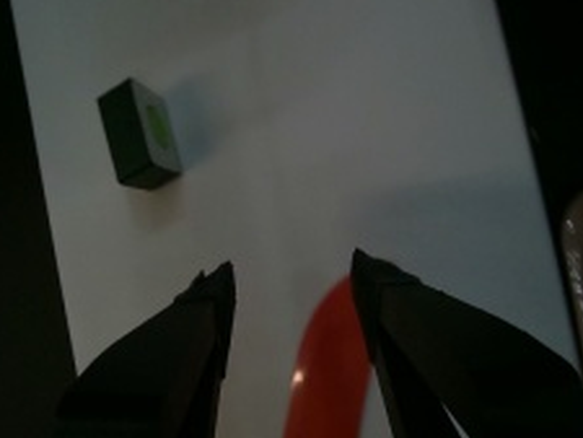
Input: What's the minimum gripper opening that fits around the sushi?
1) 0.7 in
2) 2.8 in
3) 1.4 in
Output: 3
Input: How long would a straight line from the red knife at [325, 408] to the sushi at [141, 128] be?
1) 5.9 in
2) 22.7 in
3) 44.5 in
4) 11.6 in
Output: 1
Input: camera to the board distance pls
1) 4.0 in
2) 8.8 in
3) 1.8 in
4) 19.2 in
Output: 2
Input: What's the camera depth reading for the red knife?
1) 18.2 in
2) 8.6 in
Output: 2
